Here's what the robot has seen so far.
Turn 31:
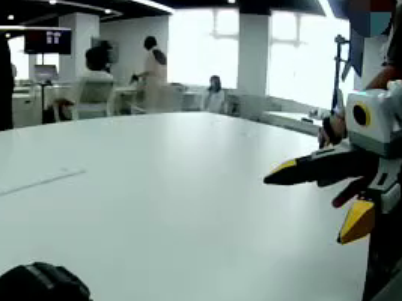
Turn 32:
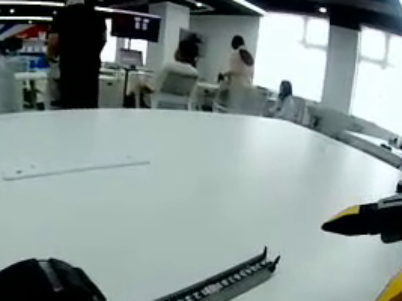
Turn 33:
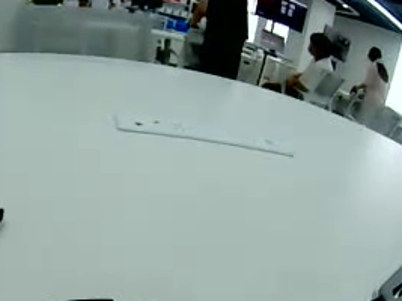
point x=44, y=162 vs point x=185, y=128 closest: point x=44, y=162
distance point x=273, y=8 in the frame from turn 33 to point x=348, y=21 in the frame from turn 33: 2361mm
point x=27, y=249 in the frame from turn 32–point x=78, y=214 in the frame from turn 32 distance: 100mm
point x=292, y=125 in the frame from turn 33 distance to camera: 741mm
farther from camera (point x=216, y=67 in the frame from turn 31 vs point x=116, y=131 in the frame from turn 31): point x=216, y=67 in the frame from turn 31
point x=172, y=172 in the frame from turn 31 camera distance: 719mm
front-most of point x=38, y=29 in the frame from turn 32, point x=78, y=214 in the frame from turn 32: point x=78, y=214 in the frame from turn 32
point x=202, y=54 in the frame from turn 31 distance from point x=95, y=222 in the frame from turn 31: 5888mm
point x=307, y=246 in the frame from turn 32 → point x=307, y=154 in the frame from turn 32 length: 675mm
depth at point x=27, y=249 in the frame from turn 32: 293mm
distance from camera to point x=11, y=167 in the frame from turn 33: 267mm
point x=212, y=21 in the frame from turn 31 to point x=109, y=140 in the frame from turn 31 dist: 5447mm
